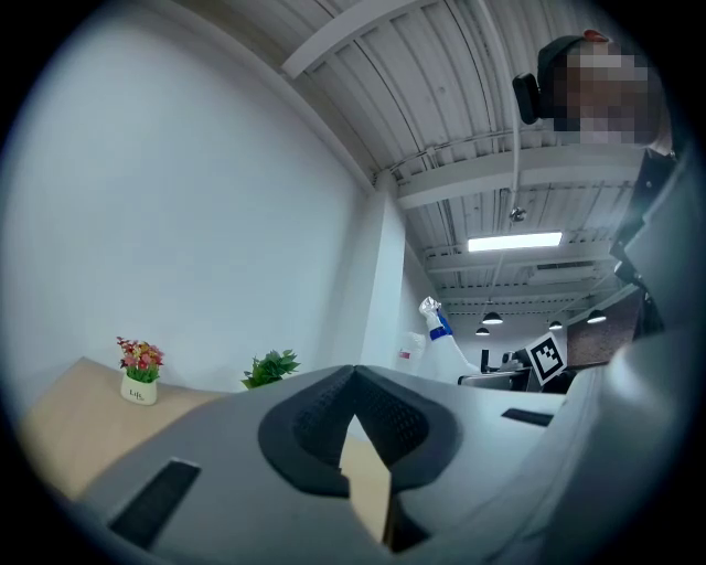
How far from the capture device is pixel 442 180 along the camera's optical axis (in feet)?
5.476

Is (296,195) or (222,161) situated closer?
(222,161)

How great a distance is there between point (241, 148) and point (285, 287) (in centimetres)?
94.3

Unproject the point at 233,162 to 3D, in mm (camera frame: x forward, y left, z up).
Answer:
(720, 725, 699)

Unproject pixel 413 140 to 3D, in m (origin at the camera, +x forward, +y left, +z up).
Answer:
(1.545, -0.658, 1.646)

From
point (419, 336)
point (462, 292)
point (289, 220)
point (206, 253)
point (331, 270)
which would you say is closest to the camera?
point (206, 253)

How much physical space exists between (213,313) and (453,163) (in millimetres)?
2710

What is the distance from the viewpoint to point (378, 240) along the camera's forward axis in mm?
1490

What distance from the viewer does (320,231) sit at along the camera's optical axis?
1.281 m

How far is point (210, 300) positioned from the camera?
644 mm

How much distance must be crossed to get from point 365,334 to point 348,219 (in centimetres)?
109.3

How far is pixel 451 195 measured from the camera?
1719 mm

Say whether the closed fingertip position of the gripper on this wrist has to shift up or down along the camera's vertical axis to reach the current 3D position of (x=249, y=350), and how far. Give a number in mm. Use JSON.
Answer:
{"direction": "down", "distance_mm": 323}

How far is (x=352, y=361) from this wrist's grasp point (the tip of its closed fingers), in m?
1.153

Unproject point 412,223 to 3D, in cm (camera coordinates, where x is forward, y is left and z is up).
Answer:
(289.8, -102.2, 107.1)

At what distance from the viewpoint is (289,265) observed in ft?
3.415

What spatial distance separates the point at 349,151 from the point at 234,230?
4.616ft

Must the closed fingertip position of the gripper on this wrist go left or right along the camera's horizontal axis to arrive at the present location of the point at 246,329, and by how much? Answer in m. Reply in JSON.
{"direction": "left", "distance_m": 0.599}

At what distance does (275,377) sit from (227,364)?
1.027ft

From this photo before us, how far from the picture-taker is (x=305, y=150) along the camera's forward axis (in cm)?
116.6

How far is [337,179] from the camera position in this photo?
4.881ft

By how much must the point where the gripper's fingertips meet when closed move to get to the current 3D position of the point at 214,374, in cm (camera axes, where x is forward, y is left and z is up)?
(48.7, 69.7, -40.1)

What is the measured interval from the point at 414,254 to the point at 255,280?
2.787 m

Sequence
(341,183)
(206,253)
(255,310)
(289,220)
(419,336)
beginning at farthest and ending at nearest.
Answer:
(419,336) > (341,183) > (289,220) > (255,310) > (206,253)

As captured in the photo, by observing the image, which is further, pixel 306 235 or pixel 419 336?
pixel 419 336

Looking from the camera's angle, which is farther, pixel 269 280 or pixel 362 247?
pixel 362 247

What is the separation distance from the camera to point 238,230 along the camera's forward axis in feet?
2.557
